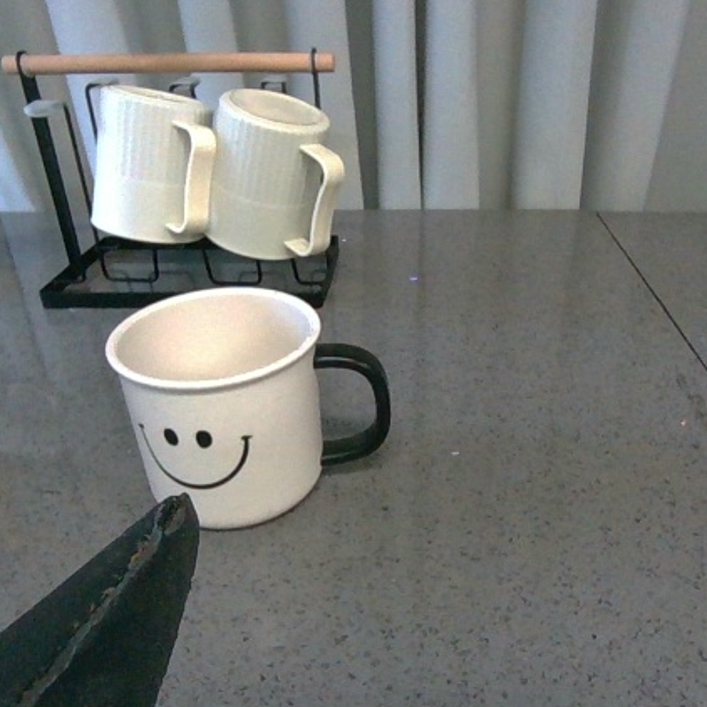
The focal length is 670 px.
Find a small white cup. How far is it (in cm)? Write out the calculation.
Pixel: (154, 136)
Endpoints: (149, 241), (159, 92)
Apparent size = √((159 - 149)² + (241 - 92)²) = 149 px
Physical size ≈ 10.0 cm
Depth = focal length × physical size / apparent size = 670 × 10.0 / 149 = 45.0 cm
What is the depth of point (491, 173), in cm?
73.8
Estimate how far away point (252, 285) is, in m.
0.551
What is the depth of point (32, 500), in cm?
33.1
